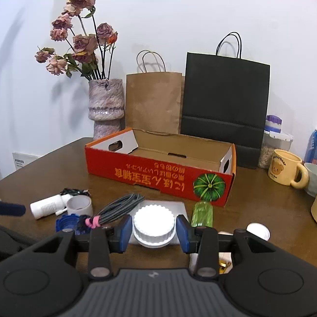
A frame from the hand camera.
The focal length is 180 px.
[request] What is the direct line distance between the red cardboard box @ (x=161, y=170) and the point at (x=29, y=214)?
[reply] Roughly 27.1 cm.
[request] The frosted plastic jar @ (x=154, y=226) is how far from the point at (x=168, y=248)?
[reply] My estimate is 12.0 cm.
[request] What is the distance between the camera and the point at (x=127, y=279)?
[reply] Roughly 4.8 cm.
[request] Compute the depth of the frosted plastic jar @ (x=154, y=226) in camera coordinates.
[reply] I'd estimate 13.5 cm.
